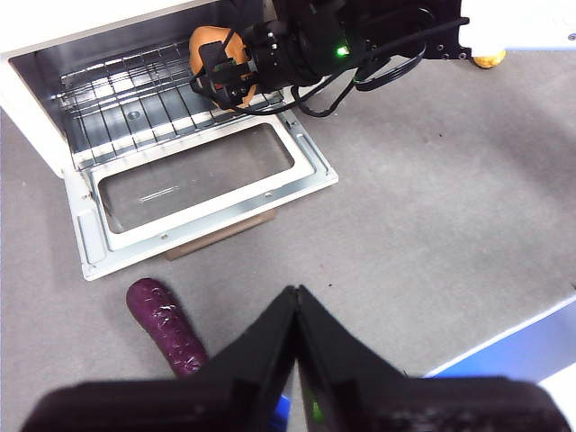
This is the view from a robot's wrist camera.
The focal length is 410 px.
Query: If the goal is to get the potato nearer the photo's vertical midline, should I tap its left or right side?
Result: left
Query: Sideways bump of the purple eggplant with the gripper: leading edge is right or left, camera view?
Result: left
Query: If the robot shifts sideways to the camera's right, does it go toward or away from the potato?
Result: away from
Query: Is there more horizontal room between the purple eggplant and the right edge of the photo than between it and the left edge?
Result: yes
Query: Which of the potato or the purple eggplant leaves more empty space between itself and the bottom of the image?
Result: the potato
